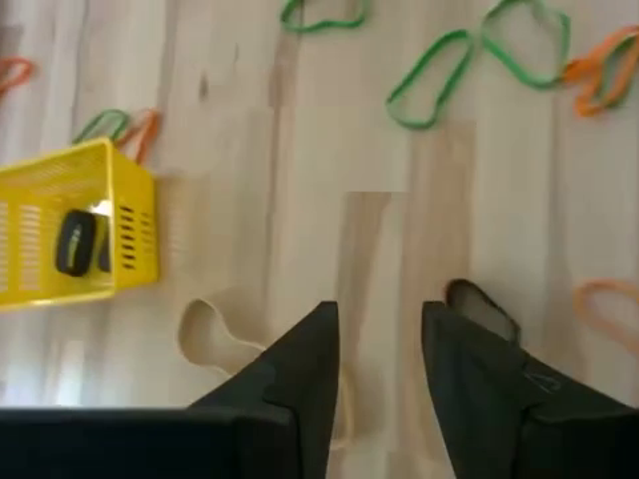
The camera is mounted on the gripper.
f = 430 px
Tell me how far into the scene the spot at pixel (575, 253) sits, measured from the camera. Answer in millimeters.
approx. 244 mm

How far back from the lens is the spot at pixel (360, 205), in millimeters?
approx. 297 mm

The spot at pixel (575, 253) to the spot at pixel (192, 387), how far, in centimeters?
approx. 28.2 cm

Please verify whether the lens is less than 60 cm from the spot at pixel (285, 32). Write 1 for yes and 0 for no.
1

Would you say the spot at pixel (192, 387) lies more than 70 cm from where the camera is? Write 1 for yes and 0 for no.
0

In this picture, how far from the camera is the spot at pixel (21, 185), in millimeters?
approx. 367 mm

